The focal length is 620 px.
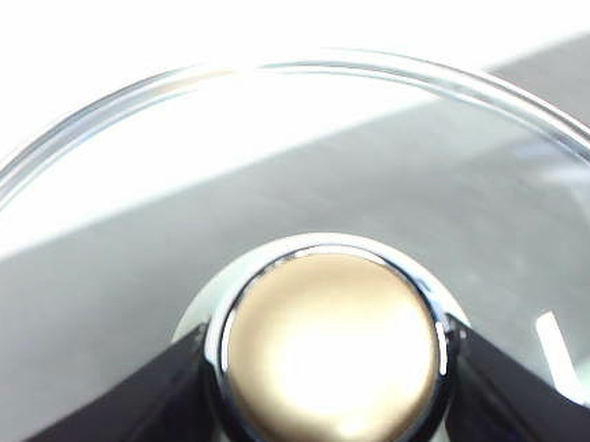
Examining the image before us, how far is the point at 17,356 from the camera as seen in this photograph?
23.62 inches

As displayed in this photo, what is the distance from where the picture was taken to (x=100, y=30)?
644mm

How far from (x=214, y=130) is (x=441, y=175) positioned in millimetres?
284

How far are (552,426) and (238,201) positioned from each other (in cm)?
68.7

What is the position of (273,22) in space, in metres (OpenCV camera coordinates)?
(-0.025, -0.230, 0.717)

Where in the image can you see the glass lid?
(292, 153)

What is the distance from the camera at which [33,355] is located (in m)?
0.599

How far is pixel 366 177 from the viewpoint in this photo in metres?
0.766

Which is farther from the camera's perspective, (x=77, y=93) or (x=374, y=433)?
(x=77, y=93)

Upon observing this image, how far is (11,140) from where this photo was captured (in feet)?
2.180

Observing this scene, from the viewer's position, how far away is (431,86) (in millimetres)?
247

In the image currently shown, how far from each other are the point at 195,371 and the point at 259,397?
12mm

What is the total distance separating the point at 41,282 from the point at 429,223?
1.394 ft

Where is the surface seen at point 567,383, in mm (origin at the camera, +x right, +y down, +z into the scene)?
(222, 133, 499)

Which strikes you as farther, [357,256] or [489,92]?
[489,92]

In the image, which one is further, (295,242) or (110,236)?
(110,236)

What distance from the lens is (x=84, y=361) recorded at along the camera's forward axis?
58.6 centimetres

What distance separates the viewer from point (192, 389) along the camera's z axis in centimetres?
10.5
